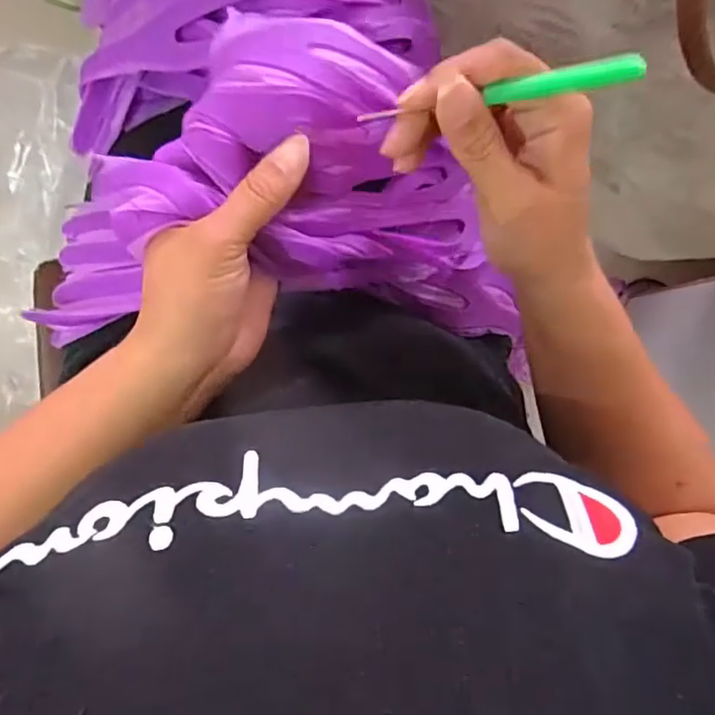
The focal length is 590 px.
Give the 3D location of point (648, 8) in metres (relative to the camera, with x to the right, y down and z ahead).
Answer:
(0.216, -0.260, 0.439)

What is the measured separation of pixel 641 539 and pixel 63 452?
25.9 centimetres

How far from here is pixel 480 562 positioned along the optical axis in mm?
205

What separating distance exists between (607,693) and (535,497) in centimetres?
6.6

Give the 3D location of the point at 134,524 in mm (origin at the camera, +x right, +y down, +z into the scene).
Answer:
(-77, 58, 203)

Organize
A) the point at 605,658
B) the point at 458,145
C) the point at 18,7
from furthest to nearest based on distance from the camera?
1. the point at 18,7
2. the point at 458,145
3. the point at 605,658

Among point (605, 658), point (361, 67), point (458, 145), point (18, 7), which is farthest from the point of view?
point (18, 7)

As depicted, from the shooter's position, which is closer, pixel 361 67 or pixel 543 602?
pixel 543 602

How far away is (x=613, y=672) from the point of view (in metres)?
0.186

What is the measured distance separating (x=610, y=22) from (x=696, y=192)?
0.895 ft

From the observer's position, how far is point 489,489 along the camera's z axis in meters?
0.223

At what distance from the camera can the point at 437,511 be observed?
0.698 feet

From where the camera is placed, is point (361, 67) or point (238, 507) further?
point (361, 67)

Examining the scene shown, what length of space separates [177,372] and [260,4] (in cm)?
23.1

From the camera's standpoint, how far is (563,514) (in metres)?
0.220

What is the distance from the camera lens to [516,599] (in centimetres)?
19.9

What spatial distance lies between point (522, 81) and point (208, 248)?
15.1 cm

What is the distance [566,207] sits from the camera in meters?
0.262

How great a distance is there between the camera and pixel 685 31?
0.377 m

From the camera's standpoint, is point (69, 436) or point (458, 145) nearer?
point (458, 145)

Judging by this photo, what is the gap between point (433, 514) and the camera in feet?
0.696

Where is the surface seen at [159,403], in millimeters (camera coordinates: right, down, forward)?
(-92, 21, 271)

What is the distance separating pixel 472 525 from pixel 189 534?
99 millimetres
